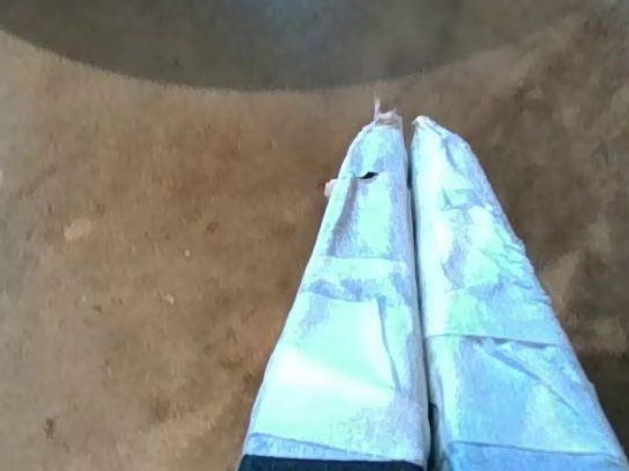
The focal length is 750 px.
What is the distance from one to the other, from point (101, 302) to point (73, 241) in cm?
6.4

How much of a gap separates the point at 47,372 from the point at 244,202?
227 mm

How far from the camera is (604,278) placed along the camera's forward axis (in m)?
0.664

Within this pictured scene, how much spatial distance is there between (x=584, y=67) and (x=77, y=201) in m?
0.501

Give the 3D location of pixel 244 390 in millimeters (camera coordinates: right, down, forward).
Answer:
(-60, 133, 653)

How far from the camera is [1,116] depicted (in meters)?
0.715

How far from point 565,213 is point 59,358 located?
1.551 feet

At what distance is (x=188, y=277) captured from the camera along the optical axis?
0.677 metres

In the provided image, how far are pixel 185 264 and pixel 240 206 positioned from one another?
2.87 inches

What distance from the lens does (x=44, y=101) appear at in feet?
2.353

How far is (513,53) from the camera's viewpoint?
2.331ft

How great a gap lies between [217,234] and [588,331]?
342 mm

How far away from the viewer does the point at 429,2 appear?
725mm

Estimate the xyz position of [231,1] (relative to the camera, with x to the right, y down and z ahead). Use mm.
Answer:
(-83, -235, 733)

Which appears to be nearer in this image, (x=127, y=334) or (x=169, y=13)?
(x=127, y=334)

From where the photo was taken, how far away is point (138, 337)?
0.667 meters

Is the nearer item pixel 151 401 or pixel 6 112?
pixel 151 401

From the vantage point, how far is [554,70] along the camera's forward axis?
0.705 meters

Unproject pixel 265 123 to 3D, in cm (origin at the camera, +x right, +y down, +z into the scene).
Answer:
(-4.7, -10.7, 70.5)

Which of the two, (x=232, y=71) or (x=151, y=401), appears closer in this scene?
(x=151, y=401)

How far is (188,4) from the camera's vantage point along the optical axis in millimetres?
734
